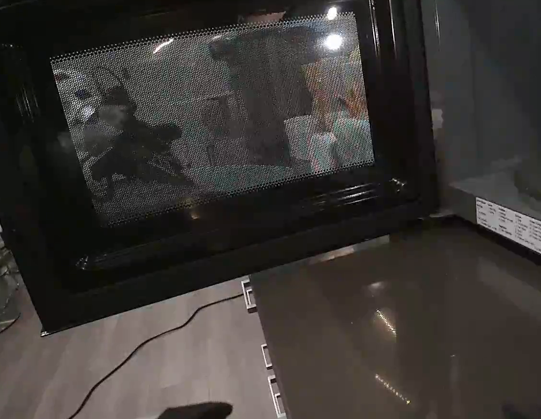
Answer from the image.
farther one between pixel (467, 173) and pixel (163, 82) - Pixel (467, 173).
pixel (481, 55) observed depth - 47.4 cm.
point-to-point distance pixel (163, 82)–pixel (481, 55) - 31.7 cm.
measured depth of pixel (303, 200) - 48.3 cm.
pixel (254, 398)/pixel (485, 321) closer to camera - Pixel (485, 321).
